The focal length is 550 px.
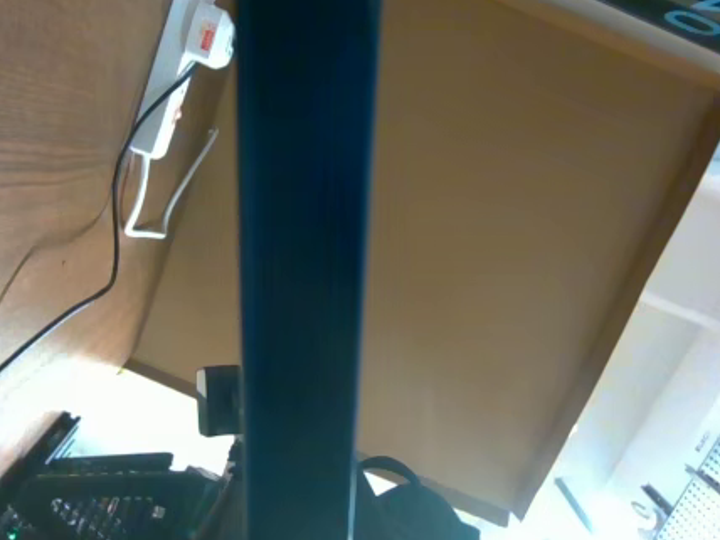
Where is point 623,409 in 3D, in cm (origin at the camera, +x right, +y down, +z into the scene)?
(121.4, 65.0, 263.1)

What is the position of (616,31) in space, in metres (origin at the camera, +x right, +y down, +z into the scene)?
(0.408, -0.382, 0.916)

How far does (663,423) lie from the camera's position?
254.1 centimetres

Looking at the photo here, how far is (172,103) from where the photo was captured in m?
0.519

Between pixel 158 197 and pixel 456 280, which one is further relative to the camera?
pixel 456 280

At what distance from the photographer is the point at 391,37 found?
0.898m

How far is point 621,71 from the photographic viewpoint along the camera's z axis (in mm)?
924

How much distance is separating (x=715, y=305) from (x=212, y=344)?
84.11 inches

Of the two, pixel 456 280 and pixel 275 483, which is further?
pixel 456 280

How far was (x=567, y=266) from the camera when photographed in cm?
95.8

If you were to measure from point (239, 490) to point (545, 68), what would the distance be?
971 mm

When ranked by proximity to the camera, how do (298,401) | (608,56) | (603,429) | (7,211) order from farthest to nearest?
(603,429)
(608,56)
(7,211)
(298,401)

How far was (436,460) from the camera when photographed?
1009mm

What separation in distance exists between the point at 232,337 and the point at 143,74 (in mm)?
561

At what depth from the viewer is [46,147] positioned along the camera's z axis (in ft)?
1.122

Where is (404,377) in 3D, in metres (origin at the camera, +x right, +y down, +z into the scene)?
(0.077, 0.191, 0.977)

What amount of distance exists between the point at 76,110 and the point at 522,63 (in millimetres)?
748

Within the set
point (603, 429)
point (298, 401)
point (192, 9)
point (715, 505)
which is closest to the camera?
point (298, 401)

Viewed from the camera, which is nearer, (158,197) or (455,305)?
(158,197)

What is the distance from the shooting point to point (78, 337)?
1.868 ft

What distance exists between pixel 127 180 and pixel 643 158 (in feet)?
2.668

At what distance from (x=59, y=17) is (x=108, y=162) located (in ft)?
0.593

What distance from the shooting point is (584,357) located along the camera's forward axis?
983mm
